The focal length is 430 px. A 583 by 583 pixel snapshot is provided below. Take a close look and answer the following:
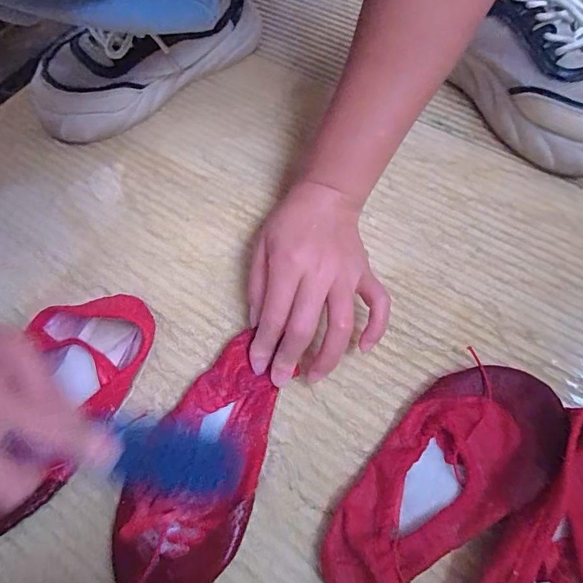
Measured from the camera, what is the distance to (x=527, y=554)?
229 mm

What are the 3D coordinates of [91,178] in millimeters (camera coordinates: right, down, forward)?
(-185, -104, 387)

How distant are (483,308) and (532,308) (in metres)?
0.04

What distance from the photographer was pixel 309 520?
0.868ft

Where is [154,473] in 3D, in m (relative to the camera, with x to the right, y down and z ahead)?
(-0.087, 0.114, 0.270)

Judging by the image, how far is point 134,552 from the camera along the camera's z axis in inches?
9.78

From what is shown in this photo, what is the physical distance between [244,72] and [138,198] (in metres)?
0.18

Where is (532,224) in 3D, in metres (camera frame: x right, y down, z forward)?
(0.196, -0.055, 0.354)

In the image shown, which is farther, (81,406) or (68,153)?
(68,153)

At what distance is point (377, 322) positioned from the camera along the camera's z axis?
283mm

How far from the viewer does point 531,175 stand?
377mm

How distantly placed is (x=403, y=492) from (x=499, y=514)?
5.1cm

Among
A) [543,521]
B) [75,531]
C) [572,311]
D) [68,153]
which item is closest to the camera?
[543,521]

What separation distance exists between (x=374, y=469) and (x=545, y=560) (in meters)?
0.10

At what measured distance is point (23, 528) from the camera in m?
0.26

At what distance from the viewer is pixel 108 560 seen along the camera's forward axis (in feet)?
0.85

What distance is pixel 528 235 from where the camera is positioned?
350mm

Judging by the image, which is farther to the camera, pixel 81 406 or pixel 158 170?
pixel 158 170

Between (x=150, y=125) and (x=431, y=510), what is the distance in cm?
39.8

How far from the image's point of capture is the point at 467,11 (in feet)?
0.81

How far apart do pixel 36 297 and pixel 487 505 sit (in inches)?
13.59

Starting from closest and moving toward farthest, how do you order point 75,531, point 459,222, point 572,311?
1. point 75,531
2. point 572,311
3. point 459,222

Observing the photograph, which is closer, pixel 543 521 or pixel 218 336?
pixel 543 521
